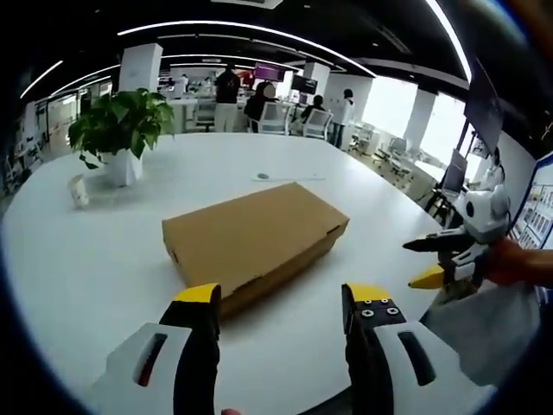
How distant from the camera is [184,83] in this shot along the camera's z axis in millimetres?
3857

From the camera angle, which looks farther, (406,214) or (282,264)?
(406,214)

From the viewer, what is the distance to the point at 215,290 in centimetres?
10.0

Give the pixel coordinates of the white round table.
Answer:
(104, 259)

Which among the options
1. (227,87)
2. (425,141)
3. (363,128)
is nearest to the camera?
(227,87)

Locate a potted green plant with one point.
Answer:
[121,130]

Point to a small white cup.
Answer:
[79,190]

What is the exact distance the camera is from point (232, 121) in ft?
8.767

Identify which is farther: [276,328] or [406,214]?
[406,214]

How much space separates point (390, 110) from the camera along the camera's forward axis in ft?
13.549

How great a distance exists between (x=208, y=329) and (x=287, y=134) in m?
3.085

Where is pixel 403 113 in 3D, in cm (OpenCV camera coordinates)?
(339.9, -260.5, 382.6)

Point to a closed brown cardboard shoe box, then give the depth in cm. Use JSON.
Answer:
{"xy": [256, 238], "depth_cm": 26.4}

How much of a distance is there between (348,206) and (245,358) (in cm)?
51.1

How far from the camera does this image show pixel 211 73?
15.906ft

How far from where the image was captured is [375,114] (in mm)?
4549

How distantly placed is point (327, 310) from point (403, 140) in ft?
15.103

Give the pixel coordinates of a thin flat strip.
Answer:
(289, 177)

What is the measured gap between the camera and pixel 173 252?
0.215 m

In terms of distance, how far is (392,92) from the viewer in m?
3.915

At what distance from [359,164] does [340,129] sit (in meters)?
3.122

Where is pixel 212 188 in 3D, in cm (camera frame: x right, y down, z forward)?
(-20.3, -5.0, 49.4)
